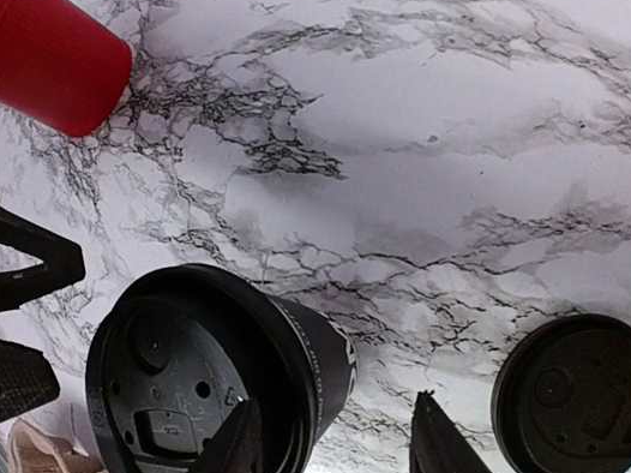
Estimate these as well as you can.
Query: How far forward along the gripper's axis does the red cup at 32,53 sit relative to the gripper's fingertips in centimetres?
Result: 20.2
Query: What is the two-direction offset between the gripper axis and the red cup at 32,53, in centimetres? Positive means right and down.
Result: [-22.0, -8.7]
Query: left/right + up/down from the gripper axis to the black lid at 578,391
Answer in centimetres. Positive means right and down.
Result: [11.0, 5.2]
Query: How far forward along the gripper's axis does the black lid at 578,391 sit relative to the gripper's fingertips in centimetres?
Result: 3.7
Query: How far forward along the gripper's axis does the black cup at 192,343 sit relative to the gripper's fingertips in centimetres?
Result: 1.7
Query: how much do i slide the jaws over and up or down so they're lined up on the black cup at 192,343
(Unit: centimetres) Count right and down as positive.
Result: [-3.9, -0.8]
